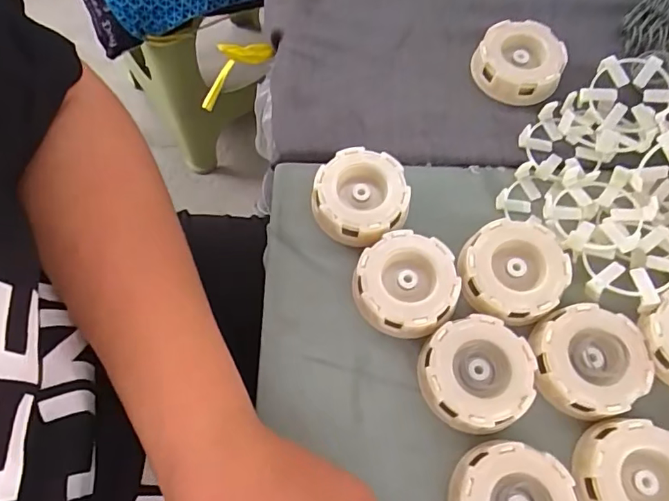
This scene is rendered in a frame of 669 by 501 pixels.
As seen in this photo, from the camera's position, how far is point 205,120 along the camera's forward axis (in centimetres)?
103.4

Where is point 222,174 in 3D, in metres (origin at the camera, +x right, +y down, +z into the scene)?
(-0.248, -0.168, 1.124)

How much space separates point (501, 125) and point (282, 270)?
182 millimetres

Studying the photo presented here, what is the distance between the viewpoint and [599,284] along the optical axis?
0.294 m

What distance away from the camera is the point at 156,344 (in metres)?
0.241

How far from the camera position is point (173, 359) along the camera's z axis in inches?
9.40

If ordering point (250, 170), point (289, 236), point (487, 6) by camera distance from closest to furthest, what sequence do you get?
point (289, 236)
point (487, 6)
point (250, 170)

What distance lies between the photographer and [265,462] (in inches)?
8.88

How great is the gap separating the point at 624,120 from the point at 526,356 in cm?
17.4

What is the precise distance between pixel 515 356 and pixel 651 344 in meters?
0.075

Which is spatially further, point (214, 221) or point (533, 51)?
point (214, 221)

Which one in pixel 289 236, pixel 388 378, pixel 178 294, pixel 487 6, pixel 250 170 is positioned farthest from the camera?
pixel 250 170

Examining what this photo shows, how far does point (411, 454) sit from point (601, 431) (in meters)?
0.101

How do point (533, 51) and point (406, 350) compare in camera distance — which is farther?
point (533, 51)

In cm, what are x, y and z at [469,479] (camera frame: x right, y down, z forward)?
(6.8, 11.6, 25.7)

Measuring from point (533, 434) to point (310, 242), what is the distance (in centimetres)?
17.1

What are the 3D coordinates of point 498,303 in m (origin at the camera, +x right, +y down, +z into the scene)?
(0.094, 0.030, 0.292)

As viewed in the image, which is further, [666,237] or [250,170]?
[250,170]

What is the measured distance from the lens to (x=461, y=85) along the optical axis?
36.3 centimetres

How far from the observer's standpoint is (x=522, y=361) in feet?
0.912

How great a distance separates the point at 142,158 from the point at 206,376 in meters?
0.127

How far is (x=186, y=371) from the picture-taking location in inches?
9.34

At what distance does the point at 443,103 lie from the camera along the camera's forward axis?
0.357 metres
